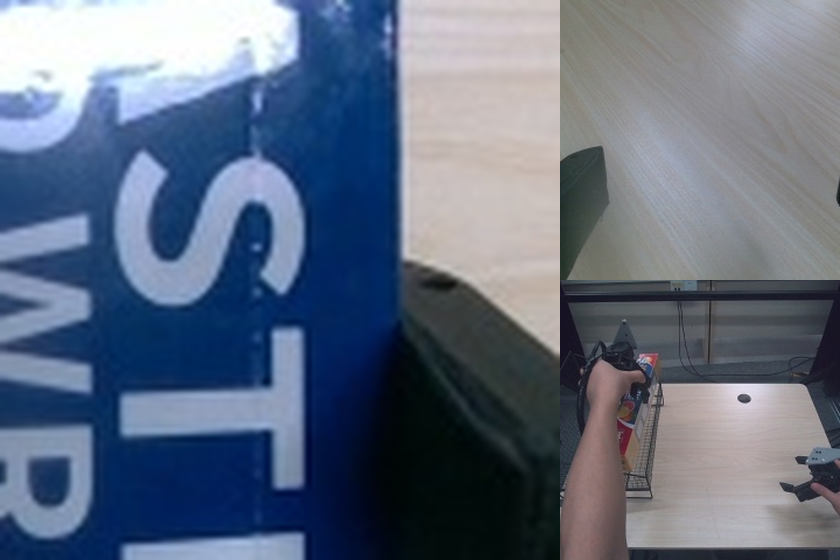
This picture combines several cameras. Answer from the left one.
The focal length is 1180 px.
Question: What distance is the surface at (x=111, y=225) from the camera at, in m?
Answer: 0.080 m

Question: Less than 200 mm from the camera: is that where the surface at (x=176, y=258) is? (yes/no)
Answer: Yes

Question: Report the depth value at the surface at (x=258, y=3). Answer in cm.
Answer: 8.5 cm

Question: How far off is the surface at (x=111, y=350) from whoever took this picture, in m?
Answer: 0.080 m

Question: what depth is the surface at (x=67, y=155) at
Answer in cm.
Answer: 7.9 cm

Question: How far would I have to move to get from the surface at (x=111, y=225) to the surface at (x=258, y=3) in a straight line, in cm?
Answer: 1.9 cm

